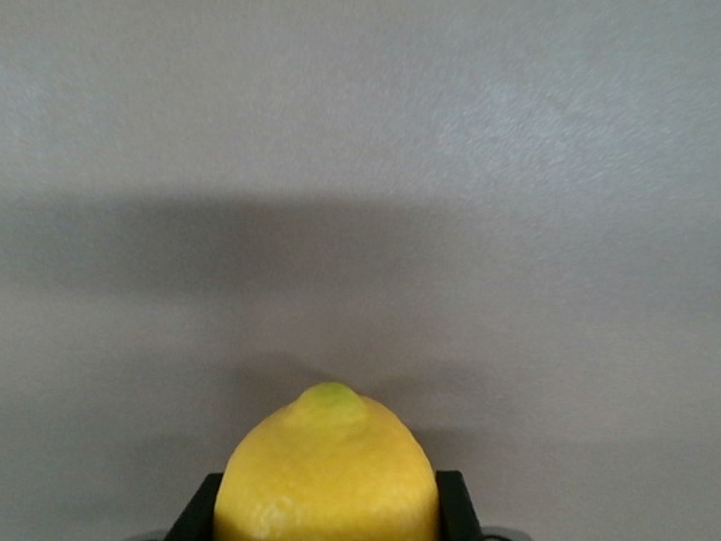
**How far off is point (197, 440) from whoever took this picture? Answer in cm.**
18.4 centimetres

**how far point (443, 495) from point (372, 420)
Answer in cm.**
2.7 centimetres

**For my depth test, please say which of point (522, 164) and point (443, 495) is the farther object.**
point (522, 164)

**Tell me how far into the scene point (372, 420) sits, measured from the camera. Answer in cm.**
13.4 centimetres

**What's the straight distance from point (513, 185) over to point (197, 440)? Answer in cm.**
13.3 centimetres

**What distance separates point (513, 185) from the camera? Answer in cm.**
16.6 centimetres

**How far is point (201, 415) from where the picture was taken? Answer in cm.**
18.3 centimetres

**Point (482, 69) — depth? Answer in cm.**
16.2 centimetres

